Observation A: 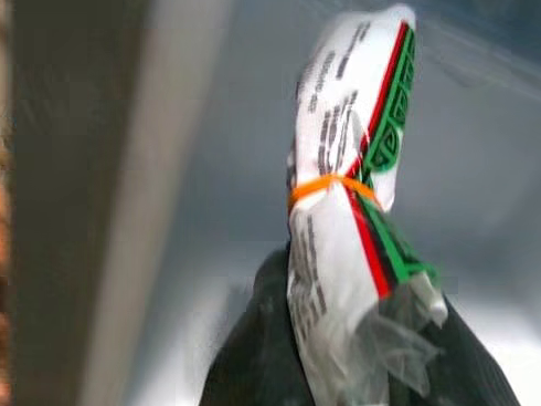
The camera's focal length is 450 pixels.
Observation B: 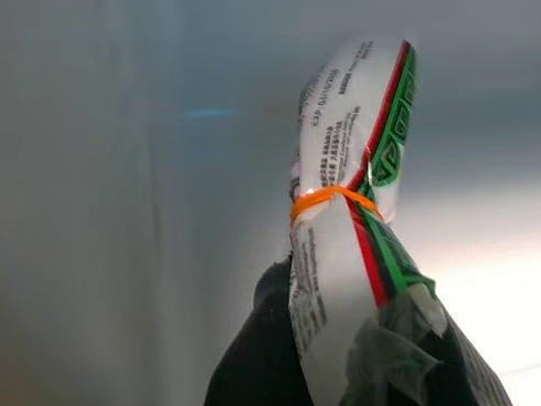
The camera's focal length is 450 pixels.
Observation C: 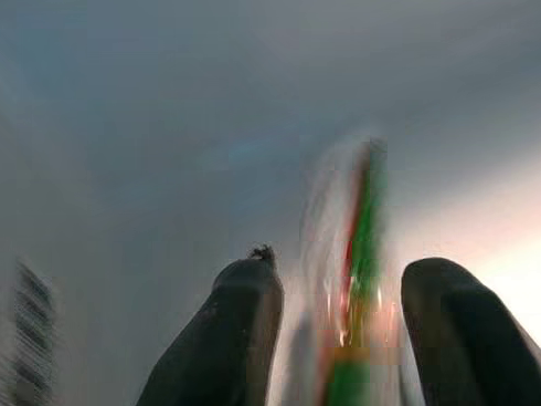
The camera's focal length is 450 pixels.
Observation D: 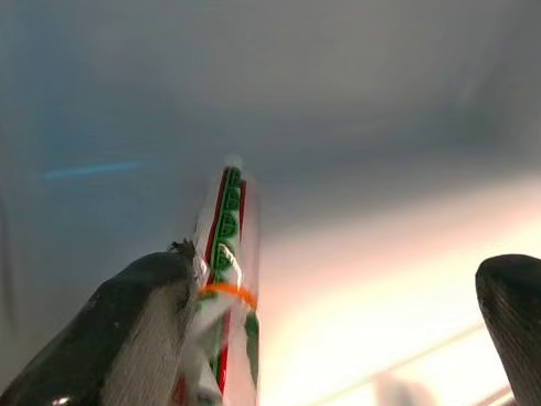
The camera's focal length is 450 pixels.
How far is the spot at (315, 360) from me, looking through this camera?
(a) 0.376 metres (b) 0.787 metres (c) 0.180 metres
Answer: c
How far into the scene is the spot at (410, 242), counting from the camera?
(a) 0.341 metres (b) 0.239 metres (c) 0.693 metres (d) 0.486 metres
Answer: b
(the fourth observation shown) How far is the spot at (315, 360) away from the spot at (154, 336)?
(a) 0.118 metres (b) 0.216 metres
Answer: a
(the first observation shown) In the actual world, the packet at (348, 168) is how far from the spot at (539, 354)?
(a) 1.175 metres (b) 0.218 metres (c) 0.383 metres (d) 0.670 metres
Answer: c
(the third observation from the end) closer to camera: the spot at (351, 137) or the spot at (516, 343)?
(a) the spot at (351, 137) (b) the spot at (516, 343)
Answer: a
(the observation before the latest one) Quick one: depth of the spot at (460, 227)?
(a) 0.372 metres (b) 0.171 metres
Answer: b
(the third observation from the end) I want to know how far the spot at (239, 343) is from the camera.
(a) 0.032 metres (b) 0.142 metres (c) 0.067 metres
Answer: c
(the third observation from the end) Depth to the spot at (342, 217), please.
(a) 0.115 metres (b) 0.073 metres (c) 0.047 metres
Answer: b
